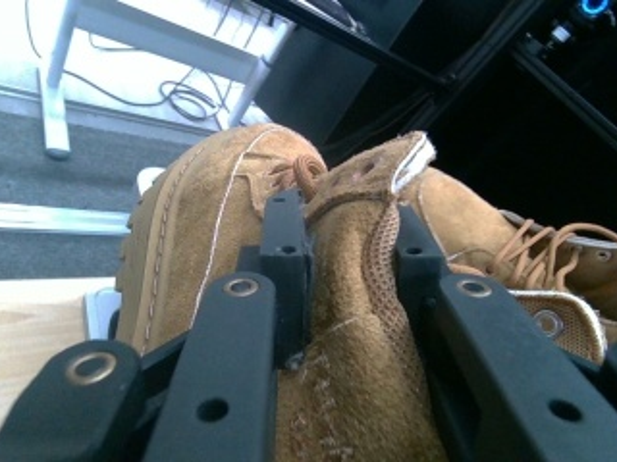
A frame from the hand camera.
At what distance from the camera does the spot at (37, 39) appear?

62.5 inches

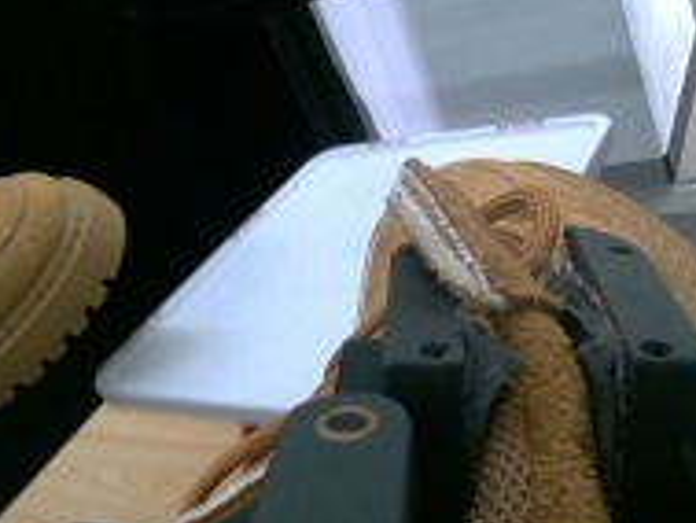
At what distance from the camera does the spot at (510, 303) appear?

3.6 inches

